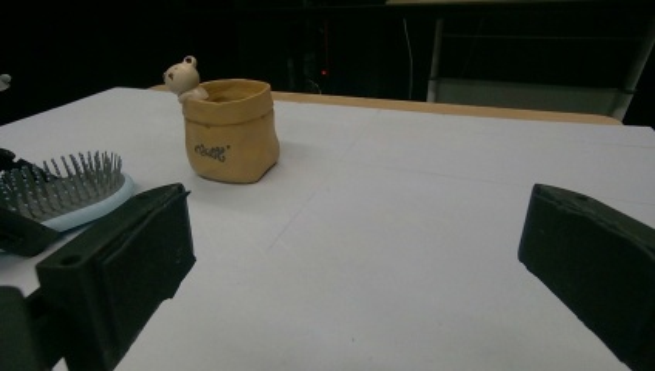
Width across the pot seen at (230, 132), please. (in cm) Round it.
I'd estimate 8 centimeters.

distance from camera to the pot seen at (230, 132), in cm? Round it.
I'd estimate 28 centimeters.

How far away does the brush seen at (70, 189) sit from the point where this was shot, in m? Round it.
0.26 meters from the camera.

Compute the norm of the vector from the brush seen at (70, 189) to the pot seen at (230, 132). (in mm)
Approximately 132 millimeters.

